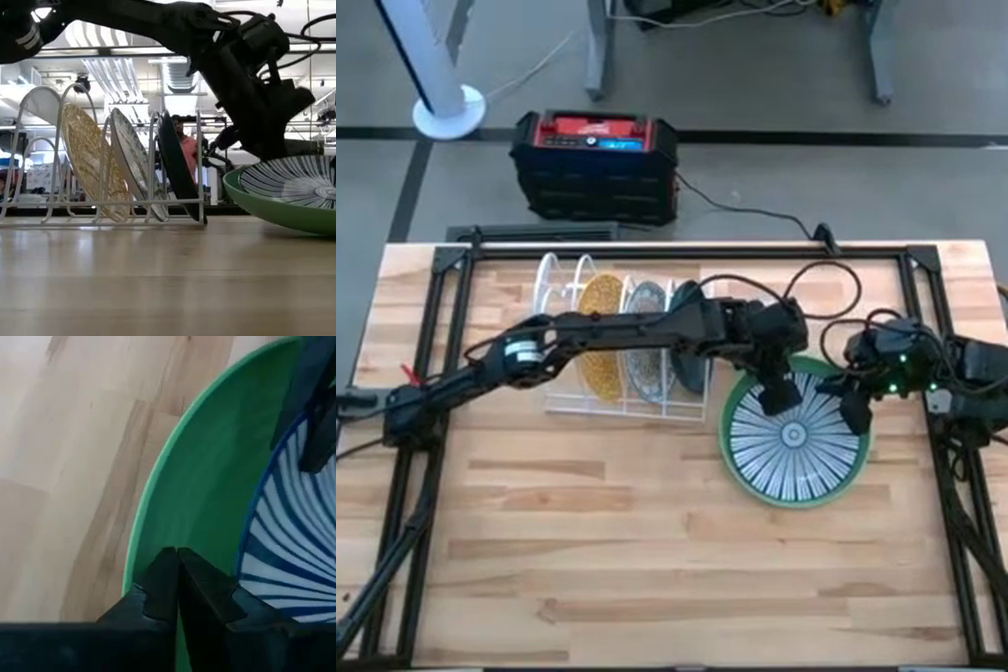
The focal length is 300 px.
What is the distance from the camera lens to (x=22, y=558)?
173 mm

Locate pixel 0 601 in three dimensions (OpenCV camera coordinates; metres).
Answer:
(-0.096, 0.056, 0.166)

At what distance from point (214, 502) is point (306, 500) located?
0.044m

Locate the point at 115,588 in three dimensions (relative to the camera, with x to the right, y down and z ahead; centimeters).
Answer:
(-3.1, 4.9, 17.3)

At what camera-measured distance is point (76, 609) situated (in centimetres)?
16.8

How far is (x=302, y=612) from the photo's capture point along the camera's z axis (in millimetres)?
143

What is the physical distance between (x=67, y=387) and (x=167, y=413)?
2.79 inches

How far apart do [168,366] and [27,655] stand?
216mm

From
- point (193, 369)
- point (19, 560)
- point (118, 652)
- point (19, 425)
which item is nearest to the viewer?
point (118, 652)

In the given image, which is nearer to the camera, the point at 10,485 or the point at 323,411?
the point at 323,411

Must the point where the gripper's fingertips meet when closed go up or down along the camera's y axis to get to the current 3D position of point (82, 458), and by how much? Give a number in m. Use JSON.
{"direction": "up", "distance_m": 0.049}

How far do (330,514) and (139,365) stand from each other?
0.156 m

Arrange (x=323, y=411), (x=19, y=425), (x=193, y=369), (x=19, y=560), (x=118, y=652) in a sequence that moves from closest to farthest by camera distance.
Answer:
(x=118, y=652) < (x=323, y=411) < (x=19, y=560) < (x=19, y=425) < (x=193, y=369)

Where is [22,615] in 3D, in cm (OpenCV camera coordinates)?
(-8.3, 6.3, 16.5)

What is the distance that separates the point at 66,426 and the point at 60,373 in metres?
0.041

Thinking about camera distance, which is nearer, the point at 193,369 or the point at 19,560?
the point at 19,560

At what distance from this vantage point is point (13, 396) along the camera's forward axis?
0.648ft

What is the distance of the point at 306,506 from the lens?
0.145m

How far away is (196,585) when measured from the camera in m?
0.078

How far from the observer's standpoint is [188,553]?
0.322 ft

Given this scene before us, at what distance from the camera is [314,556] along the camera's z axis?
0.480 ft

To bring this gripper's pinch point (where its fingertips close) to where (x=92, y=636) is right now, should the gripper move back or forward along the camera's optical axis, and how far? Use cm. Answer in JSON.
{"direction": "back", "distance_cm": 7.6}

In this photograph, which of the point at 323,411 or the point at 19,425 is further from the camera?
the point at 19,425

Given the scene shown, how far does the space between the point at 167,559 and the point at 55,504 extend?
0.375 feet

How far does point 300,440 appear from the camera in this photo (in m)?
0.132

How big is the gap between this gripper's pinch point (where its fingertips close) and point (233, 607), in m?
0.047

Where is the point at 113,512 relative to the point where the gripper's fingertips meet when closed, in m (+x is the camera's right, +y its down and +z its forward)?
(-0.037, -0.015, 0.074)
